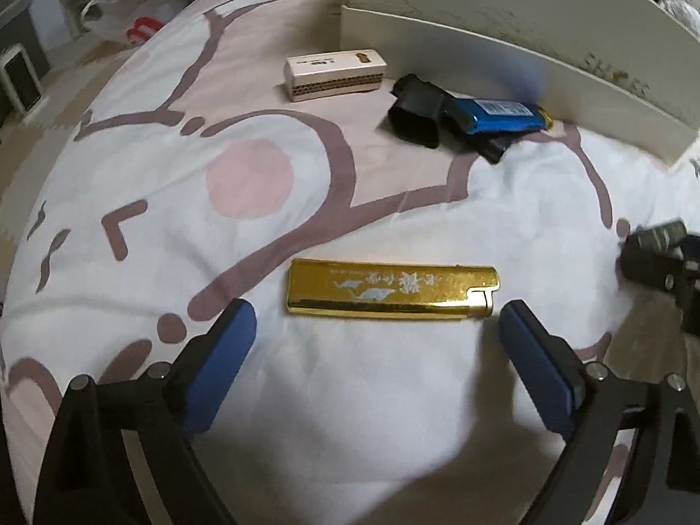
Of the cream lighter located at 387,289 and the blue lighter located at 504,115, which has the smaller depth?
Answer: The cream lighter
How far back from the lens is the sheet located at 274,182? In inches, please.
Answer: 5.4 in
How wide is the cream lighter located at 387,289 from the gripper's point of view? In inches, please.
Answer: 0.8 in
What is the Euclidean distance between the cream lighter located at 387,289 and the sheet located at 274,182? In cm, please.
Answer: 6.9 cm
